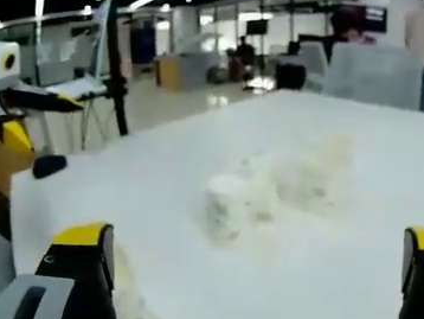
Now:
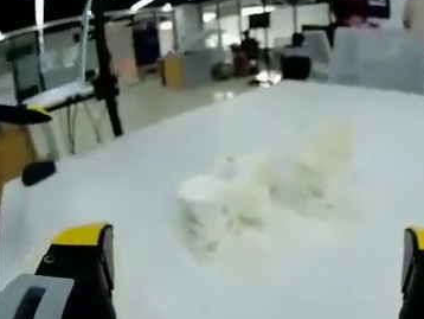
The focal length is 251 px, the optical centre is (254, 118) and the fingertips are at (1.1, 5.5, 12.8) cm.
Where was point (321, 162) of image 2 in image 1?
[323, 167]
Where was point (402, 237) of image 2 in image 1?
[402, 237]
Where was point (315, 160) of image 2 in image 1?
[317, 165]
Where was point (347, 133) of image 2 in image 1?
[346, 144]
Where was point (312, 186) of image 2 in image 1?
[316, 187]
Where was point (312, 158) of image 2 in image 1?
[314, 163]
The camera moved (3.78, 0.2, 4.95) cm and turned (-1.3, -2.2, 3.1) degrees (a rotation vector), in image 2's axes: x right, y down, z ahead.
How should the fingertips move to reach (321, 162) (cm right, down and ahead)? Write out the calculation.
Same point in image 1: (323, 167)
Lens distortion: too large to triangulate
Depth ≈ 27.0 cm
Right of the camera ≈ 7.4 cm
Down from the camera ≈ 4.8 cm
Offset = (right, down, depth) - fingertips = (7.4, 4.8, 27.0) - (1.1, 5.5, 12.8) = (6.3, -0.7, 14.2) cm
Between the fingers? no
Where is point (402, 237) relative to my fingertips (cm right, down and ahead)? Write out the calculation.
Same point in image 1: (402, 237)
Lens distortion: too large to triangulate
Depth ≈ 23.3 cm
Right of the camera ≈ 17.2 cm
Down from the camera ≈ 13.9 cm
Offset = (right, down, depth) - fingertips = (17.2, 13.9, 23.3) - (1.1, 5.5, 12.8) = (16.1, 8.4, 10.5) cm
Between the fingers? no
